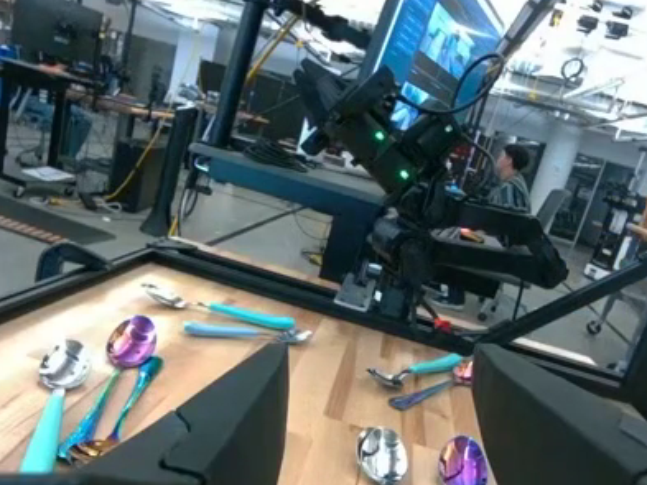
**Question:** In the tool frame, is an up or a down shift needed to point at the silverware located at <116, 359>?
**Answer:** Down

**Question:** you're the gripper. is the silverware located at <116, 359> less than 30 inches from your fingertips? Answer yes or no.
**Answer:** Yes

